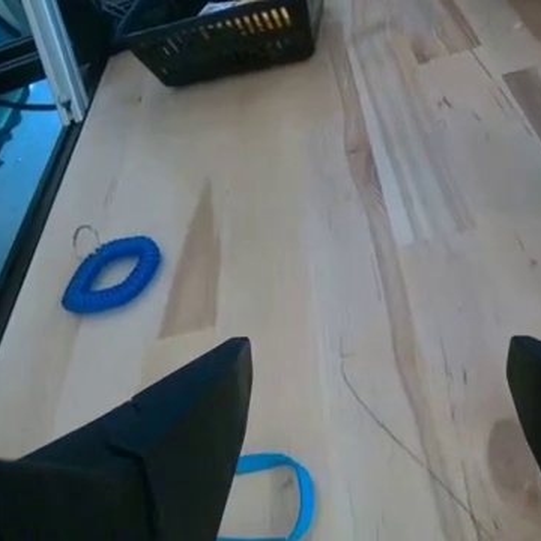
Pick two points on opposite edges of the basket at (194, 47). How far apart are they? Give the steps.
True size ≈ 14.2 cm
Edge pixels: (123, 43), (314, 43)
Size in pixels = 314 - 123 = 191 px
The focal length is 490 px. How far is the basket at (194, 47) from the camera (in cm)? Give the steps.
Distance from the camera = focal length · true size / size in pixels = 490 · 14.2 / 191 = 36.4 cm
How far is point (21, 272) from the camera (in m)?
0.31
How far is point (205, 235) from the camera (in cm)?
28.2
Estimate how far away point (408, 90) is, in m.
0.32
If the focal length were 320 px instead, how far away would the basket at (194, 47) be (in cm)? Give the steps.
Distance from the camera = focal length · true size / size in pixels = 320 · 14.2 / 191 = 23.8 cm
